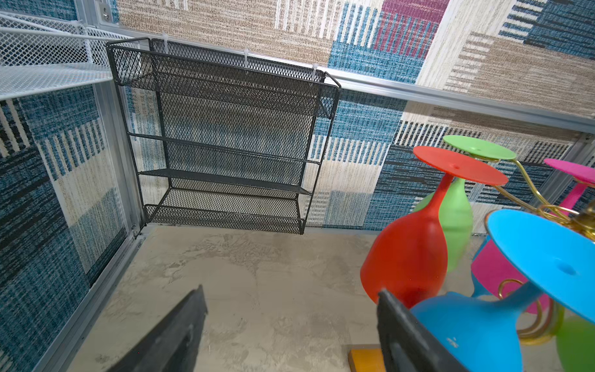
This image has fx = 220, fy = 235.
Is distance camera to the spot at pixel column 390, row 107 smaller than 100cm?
Yes

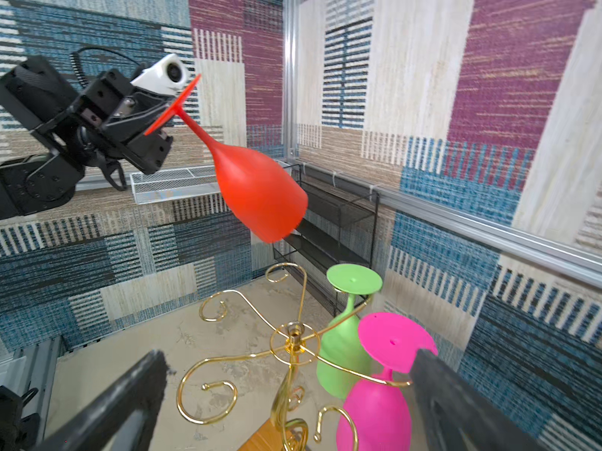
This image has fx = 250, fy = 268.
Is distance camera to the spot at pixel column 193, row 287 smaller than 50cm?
No

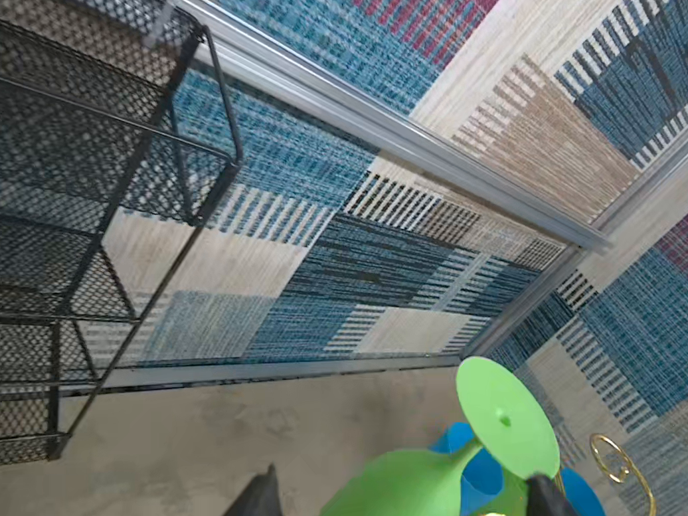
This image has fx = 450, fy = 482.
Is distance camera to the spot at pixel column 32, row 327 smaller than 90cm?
Yes

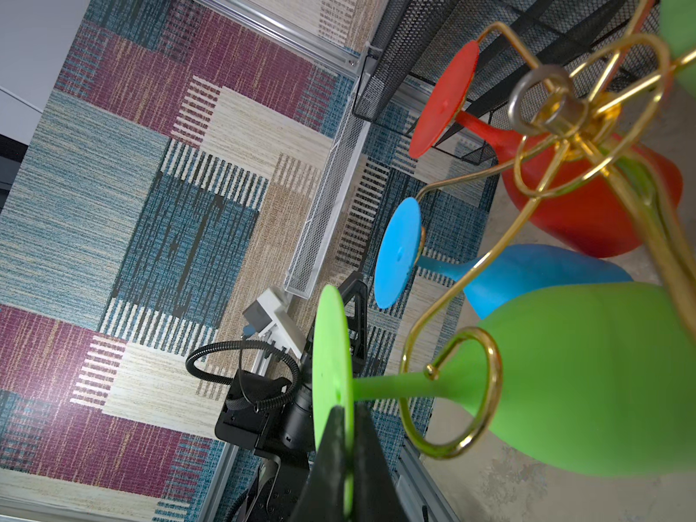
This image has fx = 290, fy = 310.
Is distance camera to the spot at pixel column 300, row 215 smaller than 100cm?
Yes

